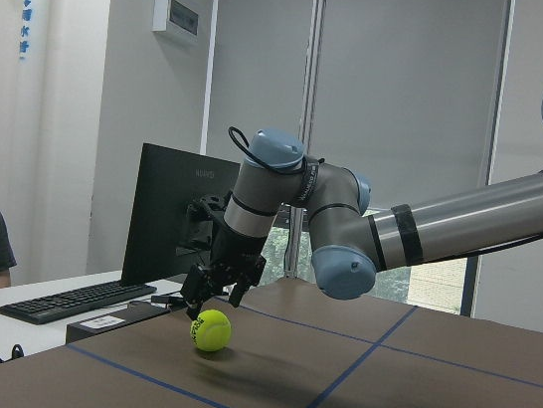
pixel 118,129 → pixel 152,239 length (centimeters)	153
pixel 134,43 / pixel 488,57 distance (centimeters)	183
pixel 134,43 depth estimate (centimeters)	247
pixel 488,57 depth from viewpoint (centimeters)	231
